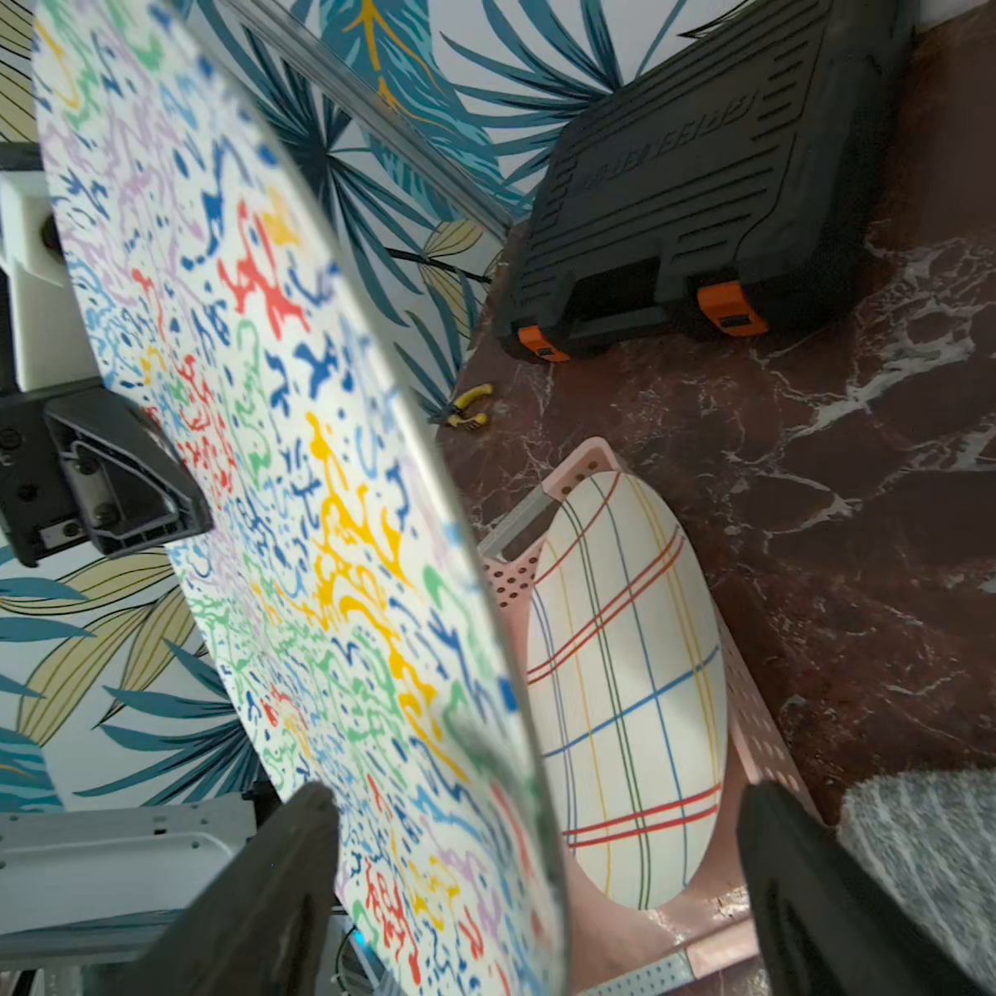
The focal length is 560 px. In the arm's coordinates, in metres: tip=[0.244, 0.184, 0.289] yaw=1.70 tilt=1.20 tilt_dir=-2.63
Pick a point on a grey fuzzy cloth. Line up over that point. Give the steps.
Grey fuzzy cloth: at (994, 856)
Spot straight below the gripper: (929, 856)
Offset right in the image ≈ 0.024 m
Offset up in the image ≈ -0.001 m
Image right, in the arm's axes = (cos(yaw), sin(yaw)) = (cos(1.70), sin(1.70)) = (-0.129, 0.992)
Image up, in the arm's axes = (-sin(yaw), cos(yaw)) = (-0.992, -0.129)
Move = offset right * image right + offset up * image up = 0.024 * (-0.129, 0.992) + (-0.001) * (-0.992, -0.129) = (-0.002, 0.024) m
Target = tip + move = (0.244, 0.184) + (-0.002, 0.024) = (0.242, 0.208) m
Distance to move = sqrt((-0.002)^2 + 0.024^2) = 0.024 m
Lined up already (within 0.02 m)? 0.024 >= 0.02, so no
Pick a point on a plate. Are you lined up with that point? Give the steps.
Plate: at (624, 634)
Spot straight below the gripper: (929, 856)
Offset right in the image ≈ -0.133 m
Offset up in the image ≈ 0.118 m
Image right, in the arm's axes = (cos(yaw), sin(yaw)) = (cos(1.70), sin(1.70)) = (-0.129, 0.992)
Image up, in the arm's axes = (-sin(yaw), cos(yaw)) = (-0.992, -0.129)
Move = offset right * image right + offset up * image up = -0.133 * (-0.129, 0.992) + 0.118 * (-0.992, -0.129) = (-0.100, -0.147) m
Target = tip + move = (0.244, 0.184) + (-0.100, -0.147) = (0.144, 0.037) m
Distance to move = sqrt((-0.100)^2 + (-0.147)^2) = 0.178 m
Lined up (within 0.02 m)? 0.178 >= 0.02, so no
